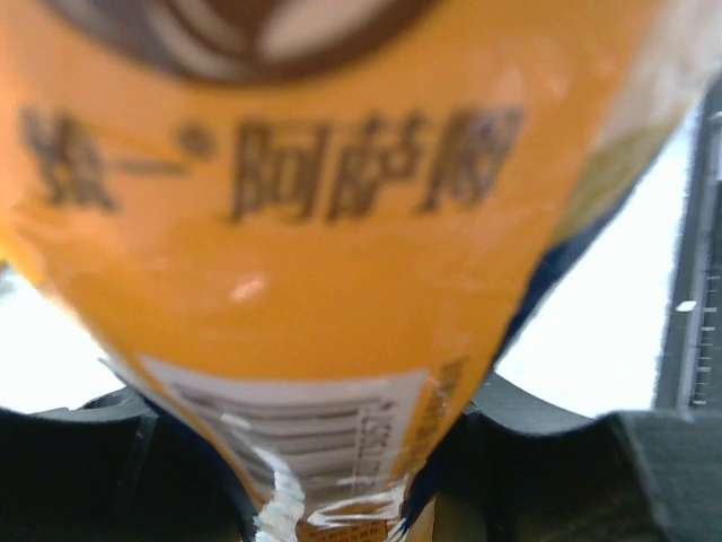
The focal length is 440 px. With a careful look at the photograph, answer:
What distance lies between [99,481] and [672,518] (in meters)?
0.059

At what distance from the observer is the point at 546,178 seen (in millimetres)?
47

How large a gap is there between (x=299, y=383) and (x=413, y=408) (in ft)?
0.058

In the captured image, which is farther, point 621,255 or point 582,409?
point 621,255

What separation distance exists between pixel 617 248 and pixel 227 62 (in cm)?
46.9

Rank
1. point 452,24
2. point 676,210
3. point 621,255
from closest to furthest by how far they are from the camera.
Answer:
point 452,24 < point 621,255 < point 676,210

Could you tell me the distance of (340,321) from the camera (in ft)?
0.168

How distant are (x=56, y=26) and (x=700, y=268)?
53.5cm

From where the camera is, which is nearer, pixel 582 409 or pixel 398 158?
pixel 398 158

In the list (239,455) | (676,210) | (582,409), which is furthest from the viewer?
(676,210)

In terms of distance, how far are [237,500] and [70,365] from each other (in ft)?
1.064

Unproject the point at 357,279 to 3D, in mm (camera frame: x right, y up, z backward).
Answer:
(0, -1, -49)

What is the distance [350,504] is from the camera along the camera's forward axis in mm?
81

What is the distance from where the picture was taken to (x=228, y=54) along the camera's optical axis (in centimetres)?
3.9

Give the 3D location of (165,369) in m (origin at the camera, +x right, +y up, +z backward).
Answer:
(-0.025, -0.012, -0.056)

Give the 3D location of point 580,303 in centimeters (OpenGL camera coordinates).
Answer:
(19.9, -2.6, -39.6)

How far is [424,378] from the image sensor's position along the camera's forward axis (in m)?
0.059

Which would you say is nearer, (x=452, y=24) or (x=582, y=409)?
(x=452, y=24)

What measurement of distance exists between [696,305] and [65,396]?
548 millimetres

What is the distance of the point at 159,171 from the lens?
0.042 m

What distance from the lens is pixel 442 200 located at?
46 mm

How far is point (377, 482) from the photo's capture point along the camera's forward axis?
0.077 metres

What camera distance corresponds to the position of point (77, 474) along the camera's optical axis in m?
0.049
